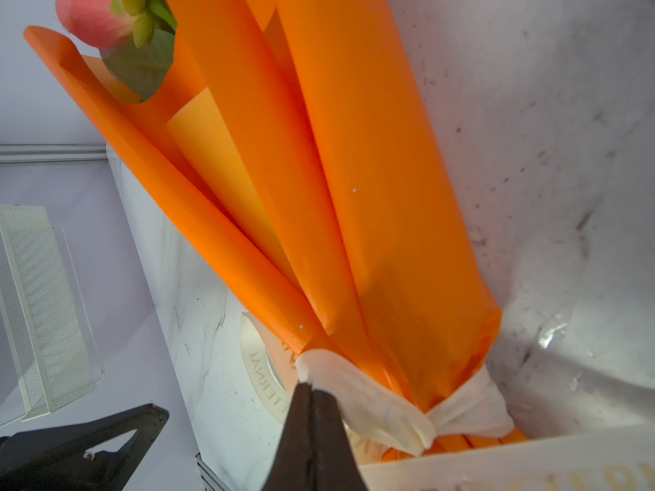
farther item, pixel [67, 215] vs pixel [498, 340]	pixel [67, 215]
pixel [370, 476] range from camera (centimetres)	9.7
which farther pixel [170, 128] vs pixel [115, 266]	pixel [115, 266]
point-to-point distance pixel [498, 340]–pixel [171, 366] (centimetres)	73.4
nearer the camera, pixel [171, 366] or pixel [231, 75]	pixel [231, 75]
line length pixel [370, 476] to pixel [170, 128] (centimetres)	17.3
